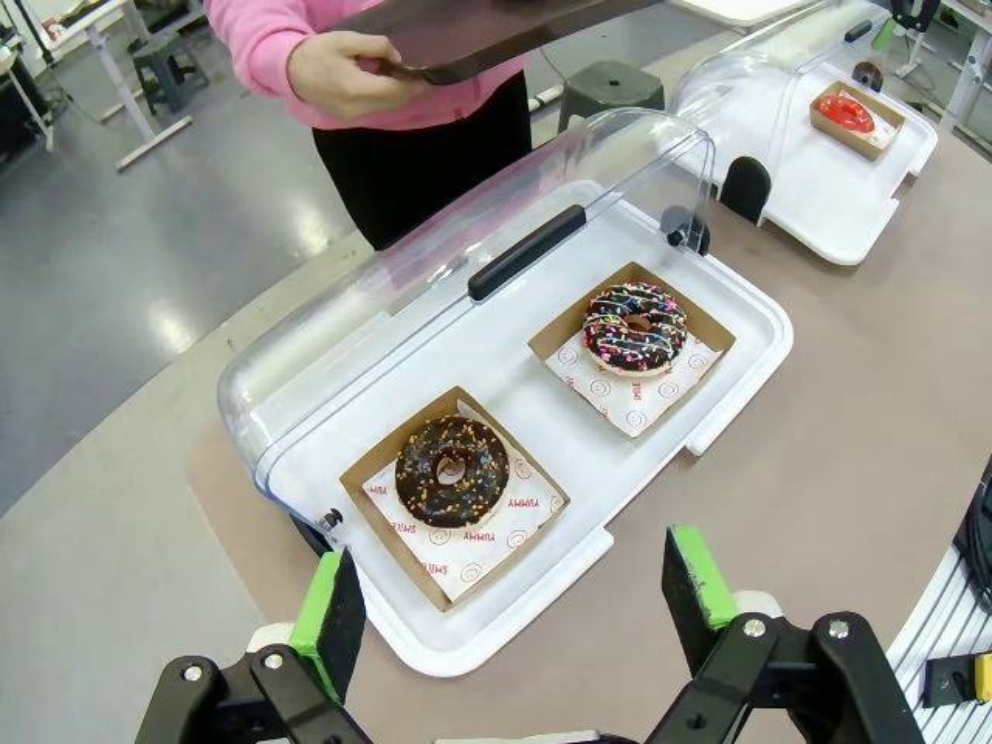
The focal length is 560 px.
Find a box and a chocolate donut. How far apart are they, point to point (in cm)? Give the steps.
Box: pixel (383, 453), depth ≈ 46.3 cm
Chocolate donut: pixel (456, 504), depth ≈ 42.6 cm
Gap in the image plane ≈ 7.3 cm
Depth gap = 46.3 - 42.6 = 3.7 cm
Total distance = sqrt(gap in the image plane^2 + depth gap^2) = sqrt(7.3^2 + 3.7^2) = 8.2 cm
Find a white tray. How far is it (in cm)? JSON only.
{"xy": [473, 347], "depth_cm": 52.8}
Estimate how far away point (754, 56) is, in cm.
46.8
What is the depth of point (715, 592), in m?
0.104
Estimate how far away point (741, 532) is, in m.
0.423
